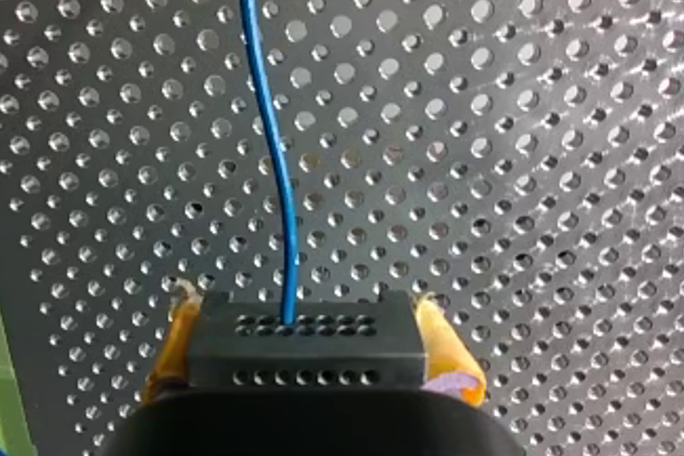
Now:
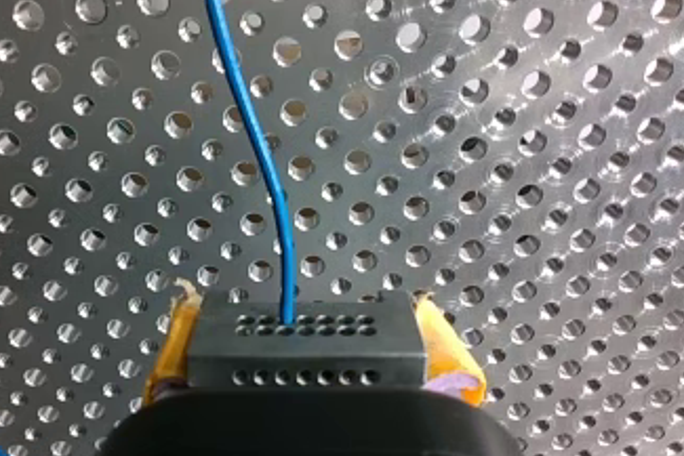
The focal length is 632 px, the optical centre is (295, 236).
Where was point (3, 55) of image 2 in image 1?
[212, 229]
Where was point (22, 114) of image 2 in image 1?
[218, 264]
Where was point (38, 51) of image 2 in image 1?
[236, 228]
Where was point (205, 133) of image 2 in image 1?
[337, 280]
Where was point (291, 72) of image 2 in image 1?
[399, 245]
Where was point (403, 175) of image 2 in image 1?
[471, 312]
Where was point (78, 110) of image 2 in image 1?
[256, 263]
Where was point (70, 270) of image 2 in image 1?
hidden
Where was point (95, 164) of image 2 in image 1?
[262, 296]
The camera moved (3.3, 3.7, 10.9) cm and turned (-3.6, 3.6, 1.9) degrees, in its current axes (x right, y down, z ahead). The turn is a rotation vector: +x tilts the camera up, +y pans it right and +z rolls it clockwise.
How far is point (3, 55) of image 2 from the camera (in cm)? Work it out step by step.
Same point in image 1: (212, 229)
Lens distortion: small
Corrected for the turn = (212, 229) rotated by (3.6, -3.6, -1.9) degrees = (170, 192)
Disparity in x = 170 - 3 = 167 px
Pixels from centre = 170 - 295 = -125 px
Depth = (focal length · move right - pixels from centre · move ahead) / disparity = (632 · 3.3 - (-125) · 10.9) / 167 = (2085.6 - (-1362.5)) / 167 = 3448.1 / 167 = 20.6 cm
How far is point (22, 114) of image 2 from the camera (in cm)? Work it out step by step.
Same point in image 1: (218, 264)
Lens distortion: small
Corrected for the turn = (218, 264) rotated by (3.6, -3.6, -1.9) degrees = (178, 228)
Disparity in x = 178 - 22 = 156 px
Pixels from centre = 178 - 295 = -117 px
Depth = (focal length · move right - pixels from centre · move ahead) / disparity = (632 · 3.3 - (-117) · 10.9) / 156 = (2085.6 - (-1275.3)) / 156 = 3360.9 / 156 = 21.5 cm
